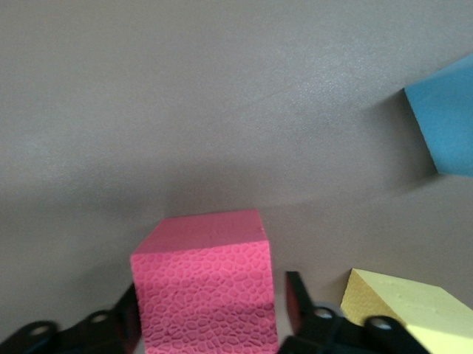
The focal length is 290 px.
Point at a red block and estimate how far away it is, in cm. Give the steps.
Location: (202, 276)
Edge pixels: (137, 294), (272, 280)
Size in the image = sqrt((272 - 137)**2 + (294 - 280)**2) = 136 px
Physical size ~ 5.8 cm
Depth = focal length * physical size / size in the image = 290 * 5.8 / 136 = 12.4 cm
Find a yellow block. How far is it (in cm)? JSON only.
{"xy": [429, 313], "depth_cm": 15.0}
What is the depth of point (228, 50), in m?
0.17
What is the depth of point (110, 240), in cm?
18.1
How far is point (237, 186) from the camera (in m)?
0.18
